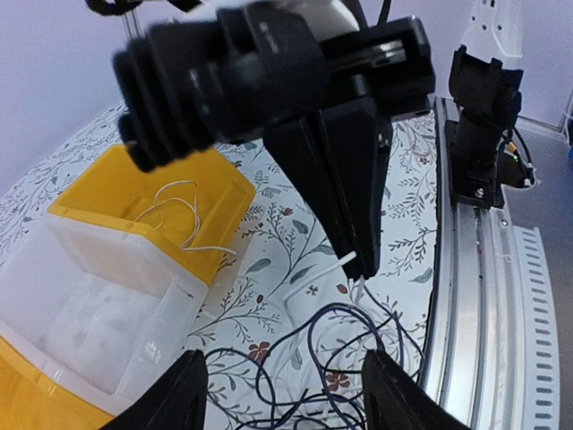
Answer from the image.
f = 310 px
[request] Which half of the picture would contain the translucent white plastic bin at pixel (100, 309), left or right, after a flip that keeps the top and bottom edges where they are?
[reply] right
[request] Assuming x increases rightward, does the translucent white plastic bin at pixel (100, 309) have a smaller x-coordinate than the image's centre pixel?
[reply] yes
